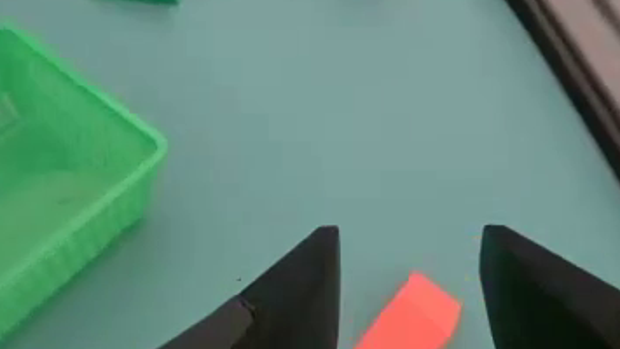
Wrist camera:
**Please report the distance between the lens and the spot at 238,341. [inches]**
2.5

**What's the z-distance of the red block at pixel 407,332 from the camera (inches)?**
9.9

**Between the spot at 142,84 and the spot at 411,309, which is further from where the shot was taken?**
spot at 142,84

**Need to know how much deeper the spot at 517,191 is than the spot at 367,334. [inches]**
2.4

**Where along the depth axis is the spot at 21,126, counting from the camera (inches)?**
11.5

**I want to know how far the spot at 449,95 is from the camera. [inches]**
13.7

